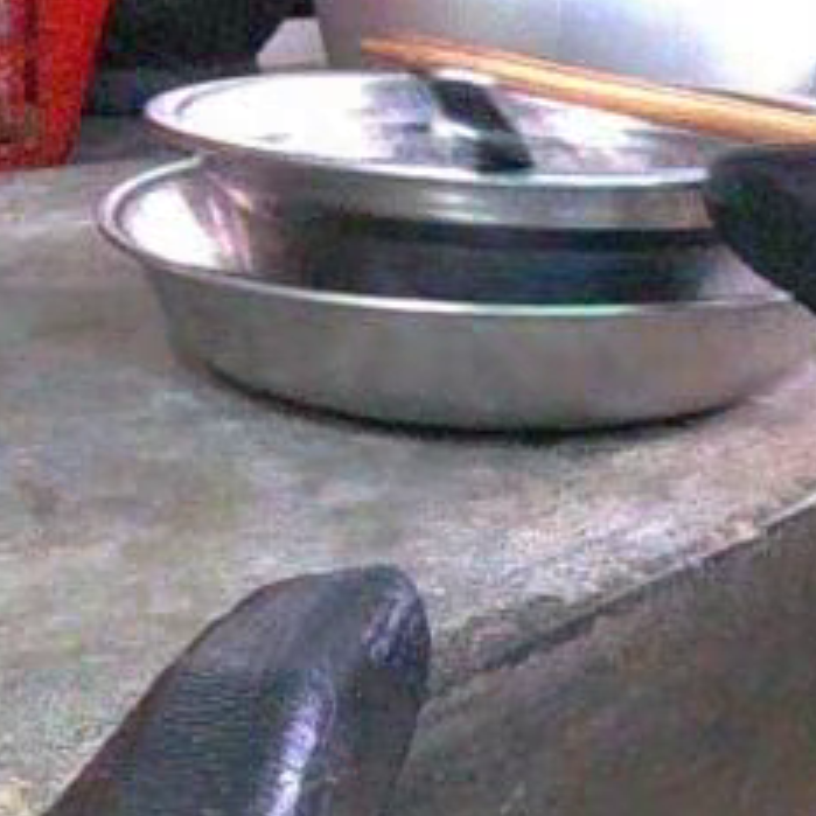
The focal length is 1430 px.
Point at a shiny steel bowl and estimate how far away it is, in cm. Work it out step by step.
Pixel: (369, 358)
Opposite edges: (146, 270), (778, 376)
Span in the image = √((778 - 146)² + (376 - 270)²) = 641 px
True span ≈ 12.6 cm
Depth = focal length · true span / span in the image = 1430 · 12.6 / 641 = 28.1 cm
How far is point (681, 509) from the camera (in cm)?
25.0
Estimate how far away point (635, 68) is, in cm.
48.3
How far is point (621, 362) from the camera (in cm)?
26.1
